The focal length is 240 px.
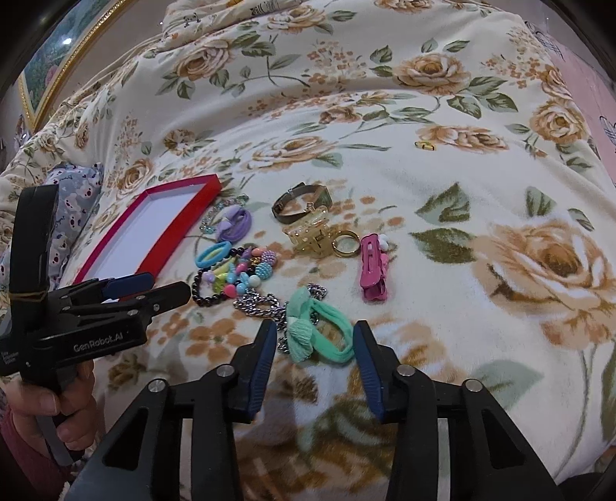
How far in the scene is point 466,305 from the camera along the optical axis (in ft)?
0.402

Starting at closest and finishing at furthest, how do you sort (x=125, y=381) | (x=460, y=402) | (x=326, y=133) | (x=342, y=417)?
(x=460, y=402) < (x=342, y=417) < (x=125, y=381) < (x=326, y=133)

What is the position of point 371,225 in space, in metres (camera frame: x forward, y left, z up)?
(0.197, -0.050, 0.033)

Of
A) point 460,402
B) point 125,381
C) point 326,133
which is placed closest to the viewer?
point 460,402

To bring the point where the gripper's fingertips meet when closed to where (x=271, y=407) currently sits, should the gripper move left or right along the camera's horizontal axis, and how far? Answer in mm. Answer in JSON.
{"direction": "left", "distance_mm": 23}

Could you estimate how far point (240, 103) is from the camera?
469 millimetres

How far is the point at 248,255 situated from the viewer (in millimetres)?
206

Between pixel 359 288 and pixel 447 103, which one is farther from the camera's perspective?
pixel 447 103

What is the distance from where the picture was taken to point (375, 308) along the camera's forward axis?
0.466ft

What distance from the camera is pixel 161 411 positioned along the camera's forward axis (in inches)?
2.04

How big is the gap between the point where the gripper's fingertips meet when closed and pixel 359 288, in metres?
0.047

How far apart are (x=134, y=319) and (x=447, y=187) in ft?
0.909

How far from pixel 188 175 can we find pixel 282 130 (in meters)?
0.217

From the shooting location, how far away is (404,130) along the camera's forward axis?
0.312 m

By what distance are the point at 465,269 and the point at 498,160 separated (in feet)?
0.704

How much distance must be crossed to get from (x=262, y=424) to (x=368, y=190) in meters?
0.220

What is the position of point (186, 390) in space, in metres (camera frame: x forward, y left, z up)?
(0.068, 0.046, -0.046)

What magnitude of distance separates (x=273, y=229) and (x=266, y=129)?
0.324 metres

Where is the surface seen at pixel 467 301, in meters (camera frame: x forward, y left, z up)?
(0.124, -0.097, -0.023)

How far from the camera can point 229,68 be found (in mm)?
419

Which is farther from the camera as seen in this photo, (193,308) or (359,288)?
(193,308)

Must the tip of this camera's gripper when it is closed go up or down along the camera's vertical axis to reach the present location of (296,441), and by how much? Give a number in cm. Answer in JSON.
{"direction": "down", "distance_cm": 5.4}

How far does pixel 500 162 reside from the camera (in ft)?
0.705

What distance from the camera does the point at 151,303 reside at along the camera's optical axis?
0.435 ft

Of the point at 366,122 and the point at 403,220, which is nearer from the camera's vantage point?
the point at 403,220

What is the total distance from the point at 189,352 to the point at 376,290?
13.8 centimetres

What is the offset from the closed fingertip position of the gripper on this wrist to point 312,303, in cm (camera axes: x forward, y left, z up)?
(2.0, 0.1, 1.2)
